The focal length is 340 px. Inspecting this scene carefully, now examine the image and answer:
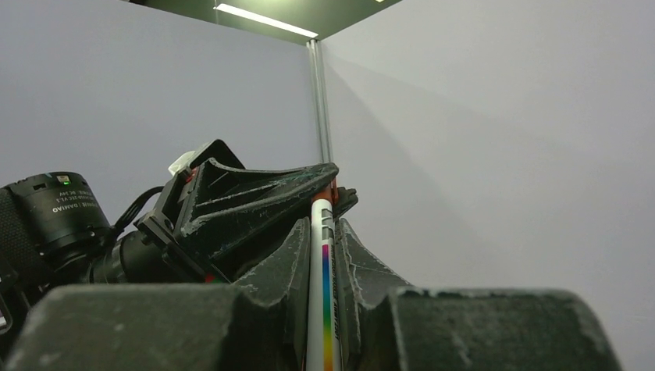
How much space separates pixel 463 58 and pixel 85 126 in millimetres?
760

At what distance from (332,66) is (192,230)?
908 mm

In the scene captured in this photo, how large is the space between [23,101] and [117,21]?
23.0 cm

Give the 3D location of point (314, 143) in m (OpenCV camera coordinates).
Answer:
(-0.039, -0.125, 1.001)

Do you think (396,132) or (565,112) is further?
(396,132)

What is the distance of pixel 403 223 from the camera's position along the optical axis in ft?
2.844

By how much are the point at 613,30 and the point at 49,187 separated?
76.7 centimetres

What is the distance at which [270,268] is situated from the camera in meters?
0.090

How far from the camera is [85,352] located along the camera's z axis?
0.031 metres

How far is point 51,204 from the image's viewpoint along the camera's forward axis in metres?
0.209

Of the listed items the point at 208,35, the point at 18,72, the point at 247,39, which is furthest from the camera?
the point at 247,39

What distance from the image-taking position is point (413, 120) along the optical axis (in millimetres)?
818

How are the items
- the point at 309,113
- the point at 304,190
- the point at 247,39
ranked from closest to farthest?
the point at 304,190 → the point at 247,39 → the point at 309,113

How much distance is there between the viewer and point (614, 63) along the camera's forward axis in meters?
0.548

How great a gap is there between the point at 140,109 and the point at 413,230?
0.672 metres

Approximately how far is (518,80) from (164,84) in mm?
720

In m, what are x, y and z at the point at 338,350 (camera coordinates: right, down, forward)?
(0.003, 0.045, 0.092)

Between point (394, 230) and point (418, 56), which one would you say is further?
point (394, 230)

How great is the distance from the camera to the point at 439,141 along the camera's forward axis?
776mm

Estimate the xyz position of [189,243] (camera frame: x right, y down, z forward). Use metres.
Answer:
(-0.066, 0.028, 0.162)

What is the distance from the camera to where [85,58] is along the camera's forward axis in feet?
2.026

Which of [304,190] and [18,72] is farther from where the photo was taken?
[18,72]

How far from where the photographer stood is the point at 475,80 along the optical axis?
2.316 ft
